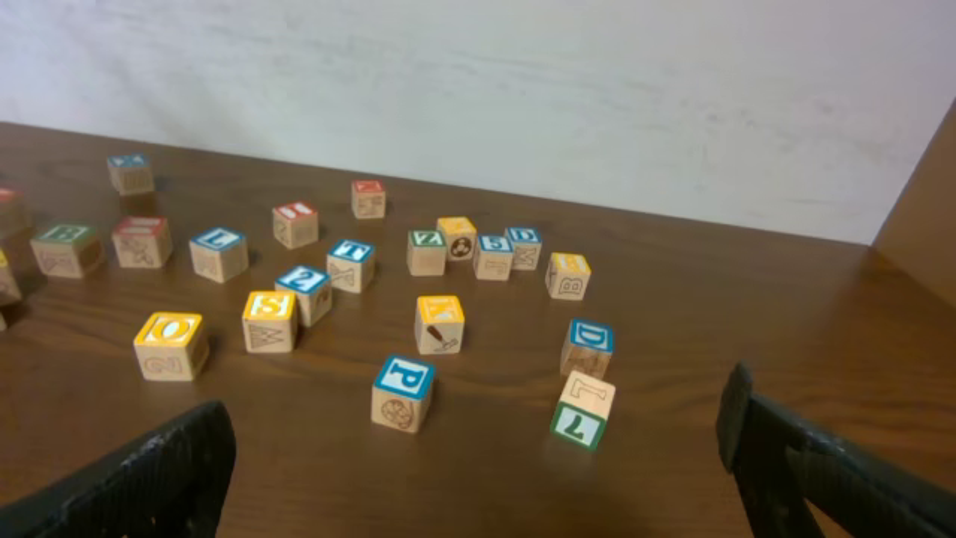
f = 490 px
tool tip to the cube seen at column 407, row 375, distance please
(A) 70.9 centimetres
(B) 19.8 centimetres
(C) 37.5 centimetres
(B)
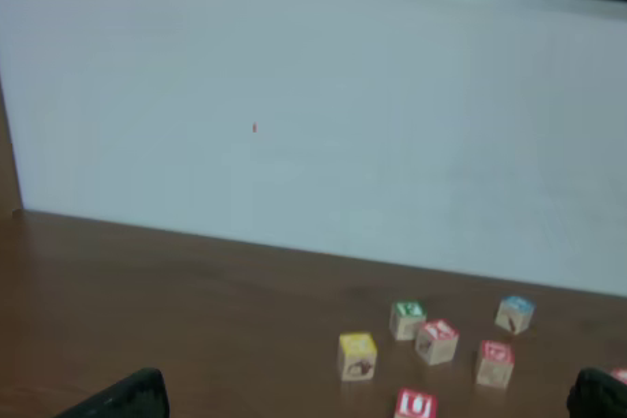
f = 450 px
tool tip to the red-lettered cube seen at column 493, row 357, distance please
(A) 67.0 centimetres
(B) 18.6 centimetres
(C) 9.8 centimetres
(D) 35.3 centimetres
(D)
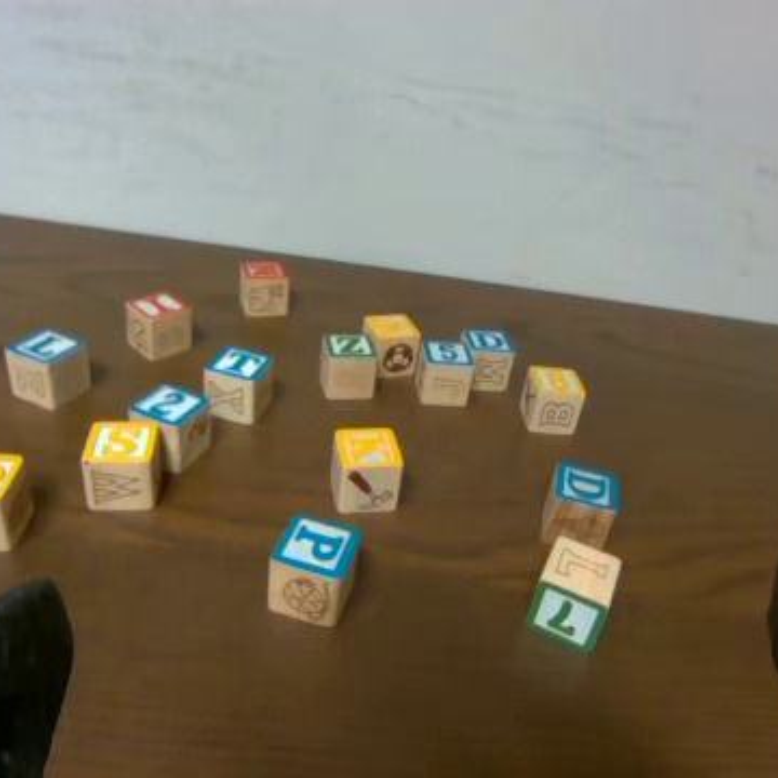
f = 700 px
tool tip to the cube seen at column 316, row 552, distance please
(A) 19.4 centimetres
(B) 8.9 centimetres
(A)
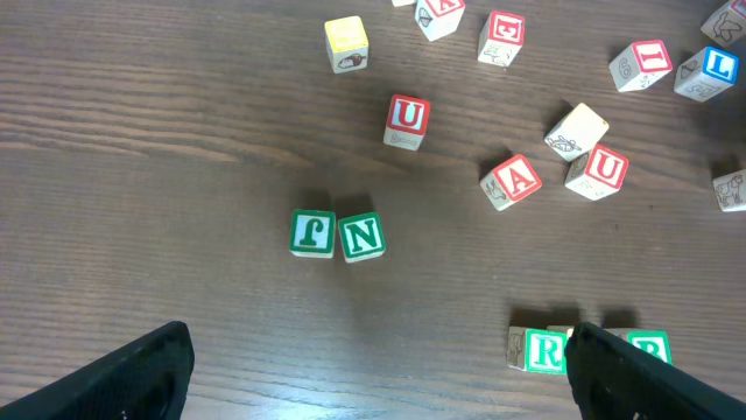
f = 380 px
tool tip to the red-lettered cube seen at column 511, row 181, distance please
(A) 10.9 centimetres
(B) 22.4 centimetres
(B)
